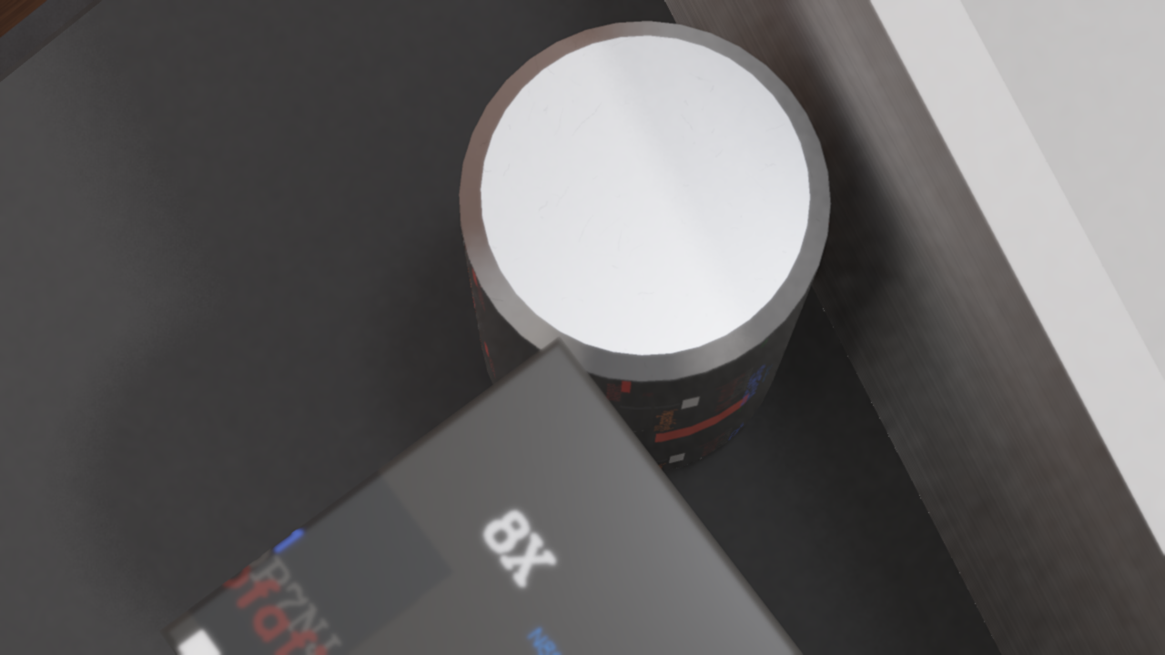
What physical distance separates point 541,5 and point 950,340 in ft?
0.527

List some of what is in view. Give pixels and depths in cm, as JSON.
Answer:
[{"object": "can", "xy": [646, 226], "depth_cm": 48.1}]

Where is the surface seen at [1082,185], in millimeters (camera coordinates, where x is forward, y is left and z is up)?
(606, -111, 32)

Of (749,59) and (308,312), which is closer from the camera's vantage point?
(749,59)

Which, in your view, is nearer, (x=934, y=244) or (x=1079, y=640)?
(x=934, y=244)

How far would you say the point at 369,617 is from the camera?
0.943 feet

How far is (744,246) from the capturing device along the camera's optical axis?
0.480m

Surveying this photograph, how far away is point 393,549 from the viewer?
0.947 ft

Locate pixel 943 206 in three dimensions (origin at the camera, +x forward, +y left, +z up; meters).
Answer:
(0.456, -0.060, 0.020)

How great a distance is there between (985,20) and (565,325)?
178 mm

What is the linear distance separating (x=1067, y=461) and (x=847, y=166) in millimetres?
84

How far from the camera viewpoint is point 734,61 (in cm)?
48.7

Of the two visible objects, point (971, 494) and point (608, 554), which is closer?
point (608, 554)

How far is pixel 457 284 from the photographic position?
1.981 feet

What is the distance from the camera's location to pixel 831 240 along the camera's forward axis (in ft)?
1.836

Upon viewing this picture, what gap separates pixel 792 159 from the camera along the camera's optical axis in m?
0.484

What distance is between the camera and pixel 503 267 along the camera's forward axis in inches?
18.88

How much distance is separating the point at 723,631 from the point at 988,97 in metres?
0.172
